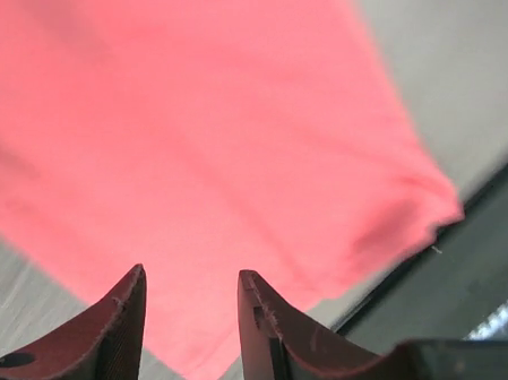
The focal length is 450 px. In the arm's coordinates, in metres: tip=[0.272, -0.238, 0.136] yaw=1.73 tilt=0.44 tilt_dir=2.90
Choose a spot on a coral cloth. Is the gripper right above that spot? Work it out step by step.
Coral cloth: pixel (179, 110)
Going straight down, the gripper lands at: (157, 155)
Gap right in the picture ≈ 0.013 m
Gap up in the picture ≈ 0.025 m
Picture right, in the arm's axes = (cos(yaw), sin(yaw)) = (cos(1.73), sin(1.73)) = (-0.159, 0.987)
Picture up, in the arm's axes = (-sin(yaw), cos(yaw)) = (-0.987, -0.159)
Move = gap right × picture right + gap up × picture up = 0.013 × (-0.159, 0.987) + 0.025 × (-0.987, -0.159) = (-0.027, 0.009) m
Goal = tip + move = (0.272, -0.238) + (-0.027, 0.009) = (0.245, -0.229) m
Length of the move = √((-0.027)² + 0.009²) = 0.028 m
Lined up (within 0.02 m)? 0.028 ≥ 0.02, so no
